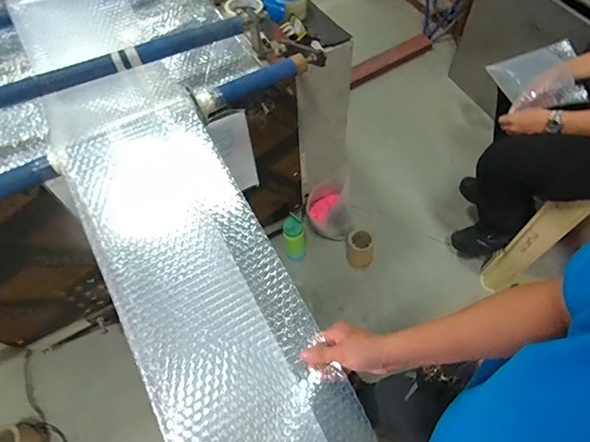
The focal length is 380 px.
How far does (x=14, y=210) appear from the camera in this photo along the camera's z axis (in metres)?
0.83

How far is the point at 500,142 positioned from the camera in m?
0.97

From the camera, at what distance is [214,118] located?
88.6 centimetres

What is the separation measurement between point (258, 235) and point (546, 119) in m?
0.76

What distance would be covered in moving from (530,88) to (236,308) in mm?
951

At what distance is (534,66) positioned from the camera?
1005 millimetres

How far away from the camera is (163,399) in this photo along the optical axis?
0.49m

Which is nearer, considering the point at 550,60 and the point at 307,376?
the point at 307,376

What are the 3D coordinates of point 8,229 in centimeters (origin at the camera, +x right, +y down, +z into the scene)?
(-59.8, 1.8, 86.4)

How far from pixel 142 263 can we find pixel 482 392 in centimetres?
46.0

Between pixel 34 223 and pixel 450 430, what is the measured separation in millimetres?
922

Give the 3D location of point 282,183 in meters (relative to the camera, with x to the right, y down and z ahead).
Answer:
(-0.036, -0.118, 1.216)

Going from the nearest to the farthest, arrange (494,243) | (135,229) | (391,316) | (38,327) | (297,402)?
(297,402) → (135,229) → (38,327) → (494,243) → (391,316)

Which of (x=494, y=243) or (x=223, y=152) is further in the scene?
(x=494, y=243)

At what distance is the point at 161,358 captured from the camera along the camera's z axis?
0.51 metres

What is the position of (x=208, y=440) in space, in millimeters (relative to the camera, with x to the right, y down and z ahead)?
(-105, 271, 483)

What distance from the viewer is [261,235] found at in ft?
1.89

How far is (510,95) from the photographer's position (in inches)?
40.00

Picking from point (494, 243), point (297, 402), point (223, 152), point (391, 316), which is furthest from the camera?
point (391, 316)

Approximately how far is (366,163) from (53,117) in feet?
4.02

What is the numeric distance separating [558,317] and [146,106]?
27.91 inches

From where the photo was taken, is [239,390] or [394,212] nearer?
[239,390]

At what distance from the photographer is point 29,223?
89.0 centimetres
